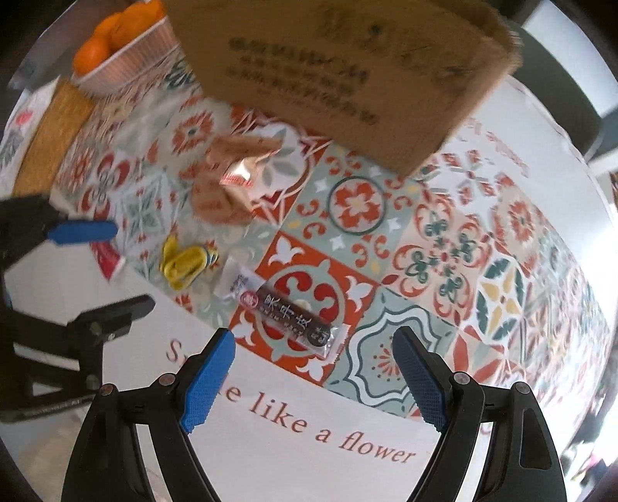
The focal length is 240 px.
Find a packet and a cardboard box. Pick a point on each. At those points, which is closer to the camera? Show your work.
Packet: at (241, 285), depth ≈ 17.3 cm
Cardboard box: at (385, 77), depth ≈ 9.6 cm
Comparison: 9.6 < 17.3
Closer: cardboard box
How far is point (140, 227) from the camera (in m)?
0.19
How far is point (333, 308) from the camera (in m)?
0.19
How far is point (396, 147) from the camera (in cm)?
15.4
